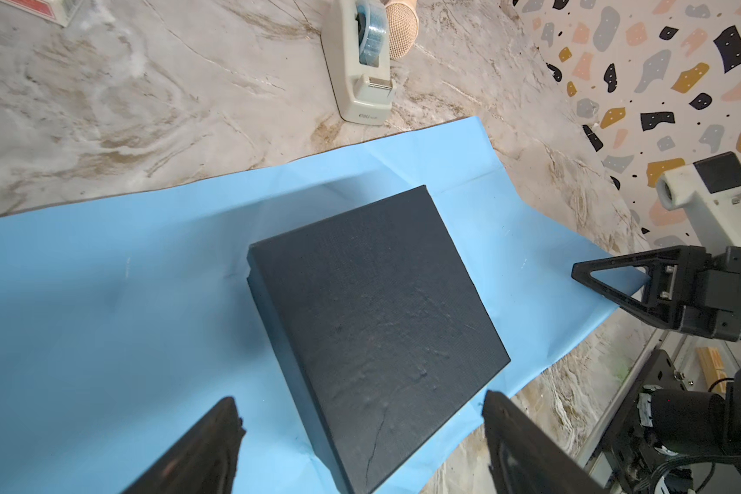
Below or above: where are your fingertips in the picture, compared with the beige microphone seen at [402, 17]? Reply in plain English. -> In the picture, the fingertips are below the beige microphone seen at [402, 17].
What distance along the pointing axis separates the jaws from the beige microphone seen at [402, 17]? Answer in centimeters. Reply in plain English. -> The forward offset of the beige microphone seen at [402, 17] from the gripper's fingertips along the approach axis is 32.7 centimeters.
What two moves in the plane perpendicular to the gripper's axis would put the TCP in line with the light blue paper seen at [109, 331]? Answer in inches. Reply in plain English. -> The alignment correction needed for the light blue paper seen at [109, 331] in the gripper's frame is 6.0 inches to the left and 1.3 inches down.
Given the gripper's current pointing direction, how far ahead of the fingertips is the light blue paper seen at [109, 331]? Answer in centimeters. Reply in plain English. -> To be level with the light blue paper seen at [109, 331], the gripper must still advance 7.7 centimeters.
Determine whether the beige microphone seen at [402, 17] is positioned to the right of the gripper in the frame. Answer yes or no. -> yes
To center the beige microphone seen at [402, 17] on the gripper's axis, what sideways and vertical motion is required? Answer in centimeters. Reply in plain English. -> In the gripper frame, pointing the fingers straight at the beige microphone seen at [402, 17] calls for a shift of 4.7 centimeters to the right and 15.4 centimeters up.
